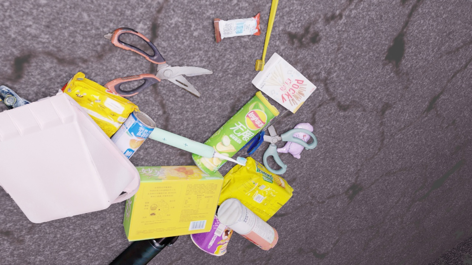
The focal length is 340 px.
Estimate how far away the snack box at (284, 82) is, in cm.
78.8
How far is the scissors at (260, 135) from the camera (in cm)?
79.6
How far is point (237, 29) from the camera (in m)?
0.636
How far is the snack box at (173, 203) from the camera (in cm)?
79.6
